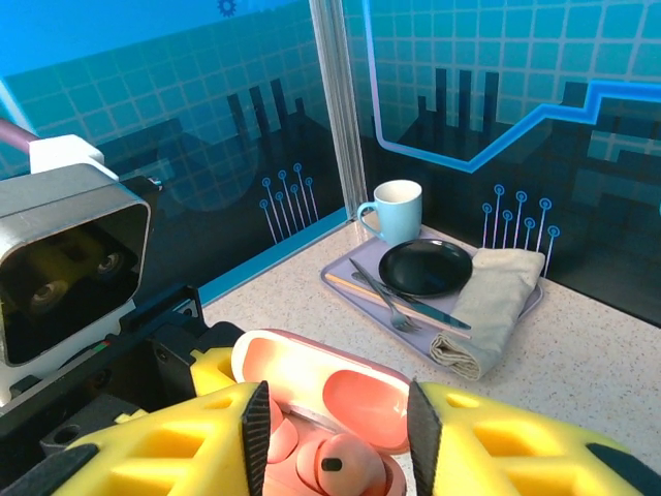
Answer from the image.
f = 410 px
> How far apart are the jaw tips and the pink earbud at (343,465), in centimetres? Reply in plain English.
Right now, the pink earbud at (343,465) is 1.6 cm from the gripper tips.
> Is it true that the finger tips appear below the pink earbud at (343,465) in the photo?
No.
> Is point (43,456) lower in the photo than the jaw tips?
Yes.
